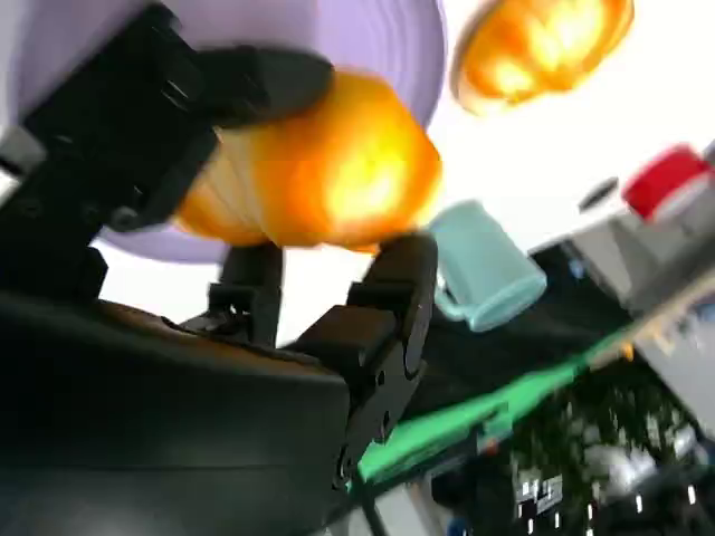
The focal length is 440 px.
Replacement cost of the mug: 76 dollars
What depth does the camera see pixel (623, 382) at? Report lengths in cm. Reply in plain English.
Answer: The depth of pixel (623, 382) is 336.7 cm.
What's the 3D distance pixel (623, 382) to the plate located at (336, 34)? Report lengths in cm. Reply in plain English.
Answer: The 3D distance between pixel (623, 382) and the plate located at (336, 34) comes to 390.5 cm.
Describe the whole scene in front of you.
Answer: Black gripper fingers are around a glossy orange-brown item that looks like a bread roll, over a purple dish on a bright white surface. Another similar item, a teal mug and a red and white object are nearby. The background is blurry, with a green strip and a dark, cluttered area.
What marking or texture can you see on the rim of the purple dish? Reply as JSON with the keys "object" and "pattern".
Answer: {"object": "purple dish", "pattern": "concentric ridges"}
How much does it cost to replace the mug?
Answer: Replacing the mug costs 76 dollars.
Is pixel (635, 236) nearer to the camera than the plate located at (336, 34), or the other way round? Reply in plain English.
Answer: Looking at the plate located at (336, 34) and pixel (635, 236), the camera sits closer to the plate located at (336, 34).
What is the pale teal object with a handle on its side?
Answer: It is a mug.
